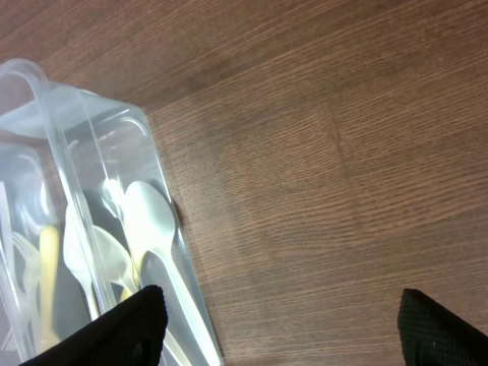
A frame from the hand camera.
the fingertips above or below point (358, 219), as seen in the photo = Below.
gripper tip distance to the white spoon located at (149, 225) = 21 centimeters.
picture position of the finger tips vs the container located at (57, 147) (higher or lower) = Lower.
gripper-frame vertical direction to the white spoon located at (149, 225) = Down.
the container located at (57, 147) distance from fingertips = 19 centimeters.
